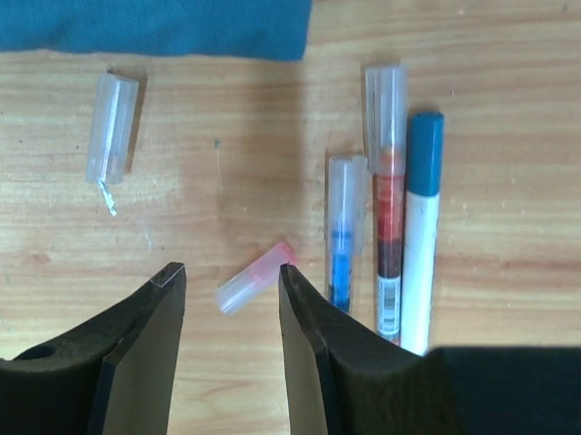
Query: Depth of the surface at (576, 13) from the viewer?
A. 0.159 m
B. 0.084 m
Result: A
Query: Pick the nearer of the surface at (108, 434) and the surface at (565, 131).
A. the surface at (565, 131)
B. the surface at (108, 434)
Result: B
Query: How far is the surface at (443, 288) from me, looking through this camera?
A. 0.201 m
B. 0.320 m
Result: A
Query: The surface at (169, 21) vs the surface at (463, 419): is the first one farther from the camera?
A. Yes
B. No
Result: A
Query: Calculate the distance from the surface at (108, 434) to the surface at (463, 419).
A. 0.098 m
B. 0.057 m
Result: B
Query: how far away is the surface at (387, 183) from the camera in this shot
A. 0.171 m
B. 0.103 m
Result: A
